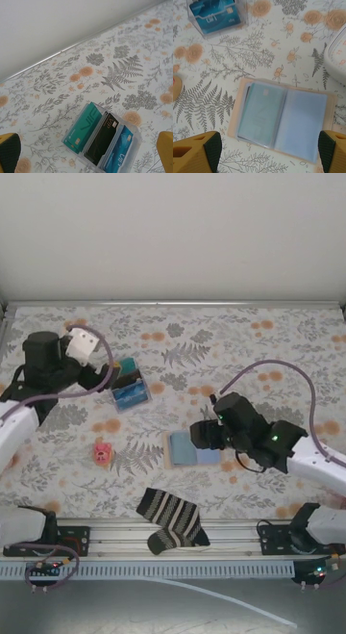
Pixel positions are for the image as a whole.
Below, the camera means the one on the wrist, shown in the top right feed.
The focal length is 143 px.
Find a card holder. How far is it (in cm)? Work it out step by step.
Position in the image: (305, 122)
Opposite edges: (274, 150), (291, 86)
Size in pixels = √((291 − 274)² + (150 − 86)²) = 66 px
Physical size ≈ 10.3 cm
Depth = focal length × physical size / size in pixels = 143 × 10.3 / 66 = 22.3 cm
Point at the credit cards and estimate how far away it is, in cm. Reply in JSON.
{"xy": [260, 115], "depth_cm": 22.7}
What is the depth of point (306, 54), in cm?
23.9
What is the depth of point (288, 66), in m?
0.243
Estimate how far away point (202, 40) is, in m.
0.313
